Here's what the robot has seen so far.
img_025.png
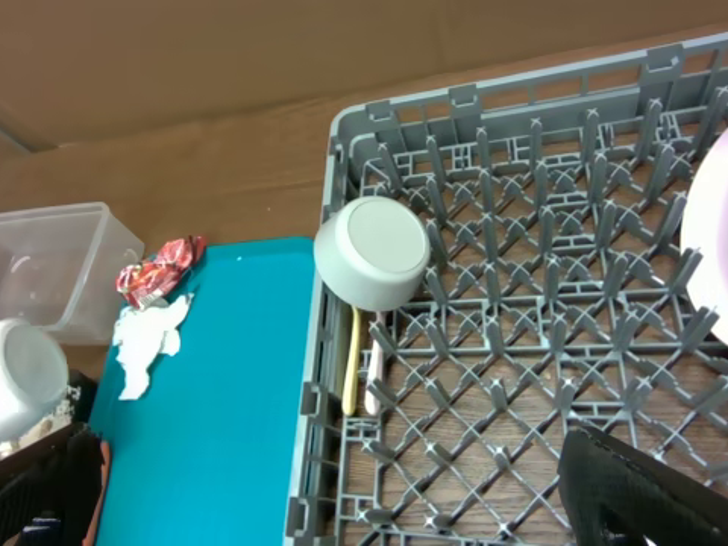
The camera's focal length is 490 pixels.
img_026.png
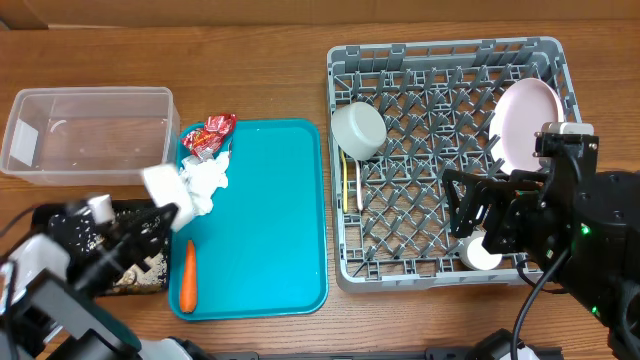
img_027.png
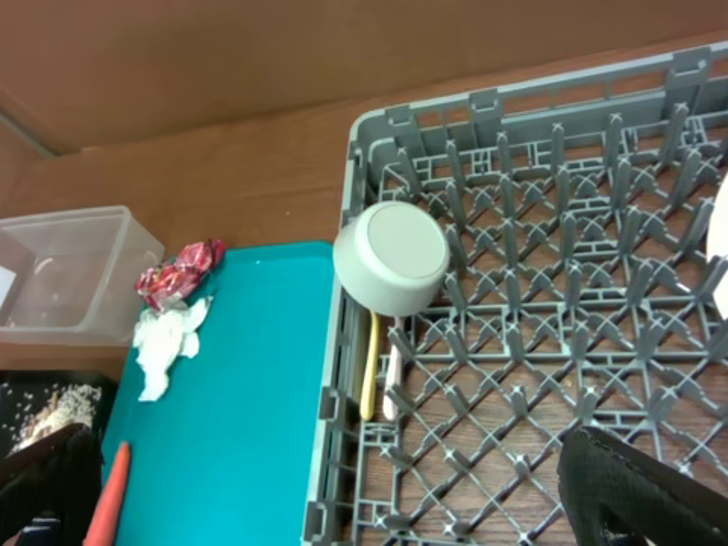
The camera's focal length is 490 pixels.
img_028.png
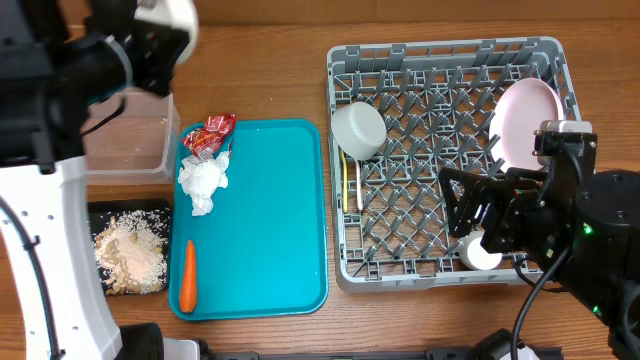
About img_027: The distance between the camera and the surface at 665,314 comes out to 45.1 cm.
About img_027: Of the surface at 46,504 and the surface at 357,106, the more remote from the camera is the surface at 357,106.
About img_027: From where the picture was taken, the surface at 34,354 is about 70.9 cm away.
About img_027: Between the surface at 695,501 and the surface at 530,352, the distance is 43.8 cm.
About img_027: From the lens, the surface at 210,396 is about 58.3 cm away.
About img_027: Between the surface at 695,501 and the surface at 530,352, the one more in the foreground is the surface at 695,501.
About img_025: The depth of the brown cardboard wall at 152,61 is 68.6 cm.
